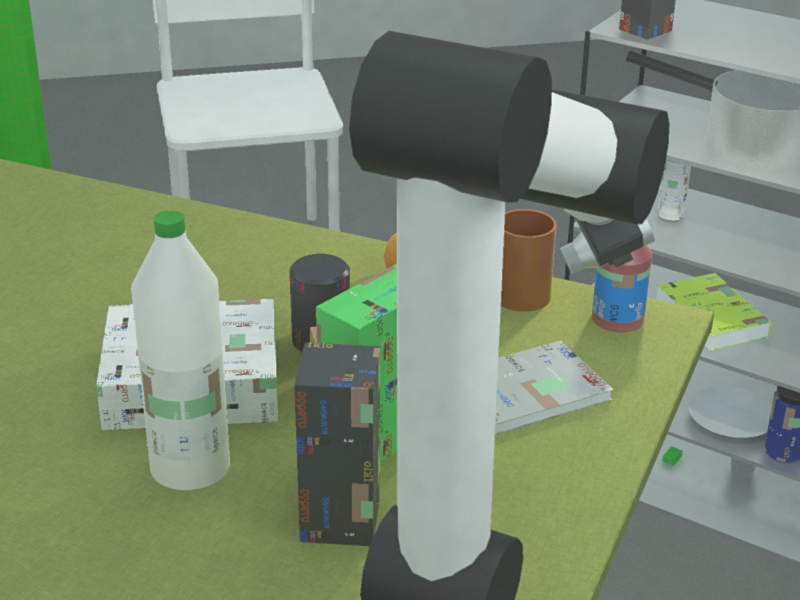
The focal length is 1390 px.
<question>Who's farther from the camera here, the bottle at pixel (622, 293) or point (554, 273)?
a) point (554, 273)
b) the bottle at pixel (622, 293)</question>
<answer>a</answer>
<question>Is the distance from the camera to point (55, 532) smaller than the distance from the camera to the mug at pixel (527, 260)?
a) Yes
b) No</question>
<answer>a</answer>
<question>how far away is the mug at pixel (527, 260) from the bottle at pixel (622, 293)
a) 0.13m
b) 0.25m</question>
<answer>a</answer>
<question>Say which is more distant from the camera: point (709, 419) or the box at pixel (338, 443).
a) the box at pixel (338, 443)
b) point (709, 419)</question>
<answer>b</answer>
